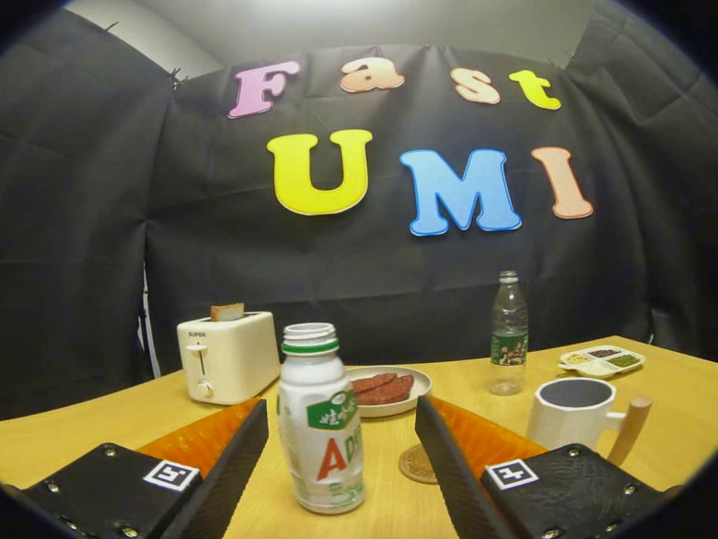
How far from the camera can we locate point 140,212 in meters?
0.832

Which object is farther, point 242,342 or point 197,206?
point 197,206

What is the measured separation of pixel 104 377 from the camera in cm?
60.9

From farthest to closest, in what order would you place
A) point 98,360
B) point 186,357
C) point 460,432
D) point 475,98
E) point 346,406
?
1. point 475,98
2. point 98,360
3. point 186,357
4. point 346,406
5. point 460,432

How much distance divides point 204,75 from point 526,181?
1366 millimetres

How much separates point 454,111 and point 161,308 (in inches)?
48.38

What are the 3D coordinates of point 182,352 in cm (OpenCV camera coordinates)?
(-29.2, 15.5, 42.2)

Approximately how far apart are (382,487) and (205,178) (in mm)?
1026

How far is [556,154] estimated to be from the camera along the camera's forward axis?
2.683 ft

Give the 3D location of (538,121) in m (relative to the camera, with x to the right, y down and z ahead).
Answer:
(0.657, -0.631, 0.834)

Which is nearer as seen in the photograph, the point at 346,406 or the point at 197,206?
the point at 346,406

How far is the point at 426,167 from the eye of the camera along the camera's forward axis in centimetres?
83.8

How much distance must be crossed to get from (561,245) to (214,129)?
1245mm

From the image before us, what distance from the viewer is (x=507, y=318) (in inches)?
16.16

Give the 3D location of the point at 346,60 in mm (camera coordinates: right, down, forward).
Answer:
(-39, -927, 893)

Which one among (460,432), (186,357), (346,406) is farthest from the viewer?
(186,357)

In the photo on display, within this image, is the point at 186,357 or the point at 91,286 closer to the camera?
the point at 186,357

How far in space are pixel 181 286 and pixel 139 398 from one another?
0.513 meters

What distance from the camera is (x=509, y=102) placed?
84.6 cm

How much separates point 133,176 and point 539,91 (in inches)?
62.09

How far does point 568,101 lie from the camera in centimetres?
82.9

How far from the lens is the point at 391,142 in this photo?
85.1cm

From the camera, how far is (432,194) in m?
0.829
